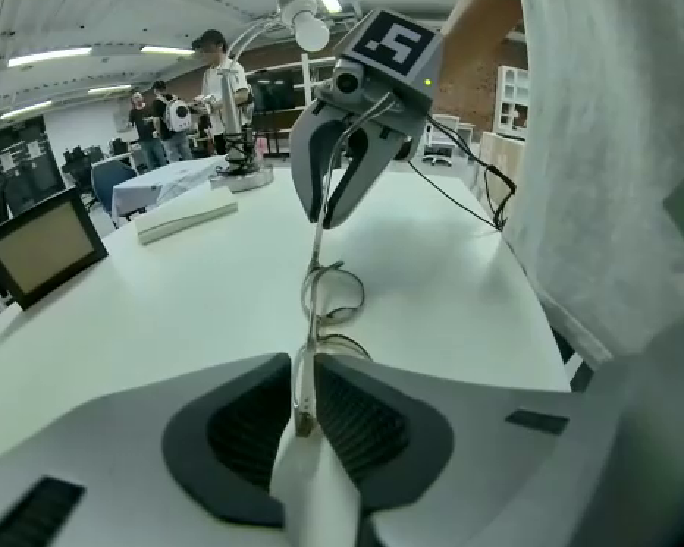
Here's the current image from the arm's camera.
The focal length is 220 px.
**What depth does the camera see the lenses seen at <336, 296> at? Give it in centimeters. Leave out the unit. (Use "none" if it's out of view.)**
19.0

**How far would I have to move to get from the spot at <326, 94> to the spot at <373, 189> in a straight line? Give it in centimeters. Leave out the unit.**
23.9

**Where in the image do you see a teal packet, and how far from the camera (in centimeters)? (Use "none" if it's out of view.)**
none

